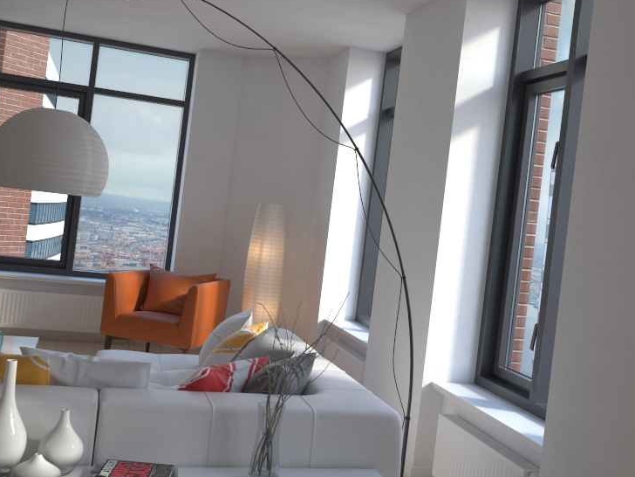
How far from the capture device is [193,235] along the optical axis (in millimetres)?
7816

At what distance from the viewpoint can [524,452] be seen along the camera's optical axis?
3.74 metres

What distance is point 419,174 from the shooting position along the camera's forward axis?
496cm

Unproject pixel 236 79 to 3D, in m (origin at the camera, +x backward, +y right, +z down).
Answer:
(-7.82, -0.82, -1.61)

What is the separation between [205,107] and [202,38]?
0.78 m

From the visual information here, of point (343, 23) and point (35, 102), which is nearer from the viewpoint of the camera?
point (343, 23)

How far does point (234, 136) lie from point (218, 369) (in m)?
4.78

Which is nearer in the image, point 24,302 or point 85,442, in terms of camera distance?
point 85,442

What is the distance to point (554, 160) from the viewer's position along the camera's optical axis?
13.5 feet

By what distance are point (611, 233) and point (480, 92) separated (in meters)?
1.79

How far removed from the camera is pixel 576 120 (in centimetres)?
400

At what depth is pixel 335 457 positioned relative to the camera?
318cm

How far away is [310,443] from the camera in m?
3.15

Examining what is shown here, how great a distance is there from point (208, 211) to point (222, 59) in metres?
1.54

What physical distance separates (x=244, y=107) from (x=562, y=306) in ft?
16.8

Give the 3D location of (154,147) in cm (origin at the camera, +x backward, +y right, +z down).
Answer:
(-811, -169, -95)

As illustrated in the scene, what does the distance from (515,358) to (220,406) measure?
82.2 inches

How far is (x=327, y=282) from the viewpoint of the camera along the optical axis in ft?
22.3

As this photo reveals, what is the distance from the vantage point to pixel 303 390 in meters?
3.68

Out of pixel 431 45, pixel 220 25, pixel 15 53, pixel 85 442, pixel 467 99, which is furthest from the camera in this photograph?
pixel 15 53

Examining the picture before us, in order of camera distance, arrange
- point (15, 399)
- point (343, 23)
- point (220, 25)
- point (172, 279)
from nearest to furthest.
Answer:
point (15, 399) → point (343, 23) → point (220, 25) → point (172, 279)

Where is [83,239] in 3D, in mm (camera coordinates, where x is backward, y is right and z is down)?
(-7990, -2378, 10)
